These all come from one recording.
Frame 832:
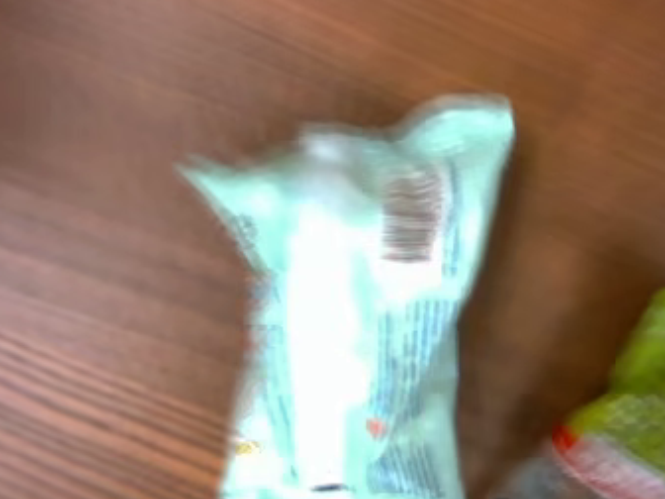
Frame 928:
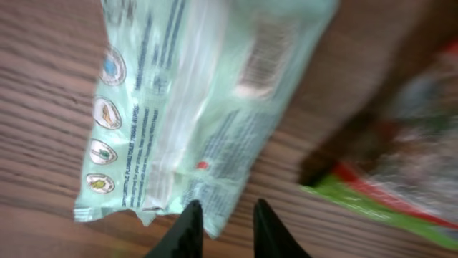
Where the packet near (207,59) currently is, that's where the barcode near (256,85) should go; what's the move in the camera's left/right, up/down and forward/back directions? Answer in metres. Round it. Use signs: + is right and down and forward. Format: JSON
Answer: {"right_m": -0.02, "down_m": -0.01, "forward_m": -0.01}
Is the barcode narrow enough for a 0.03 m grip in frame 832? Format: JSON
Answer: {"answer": true}
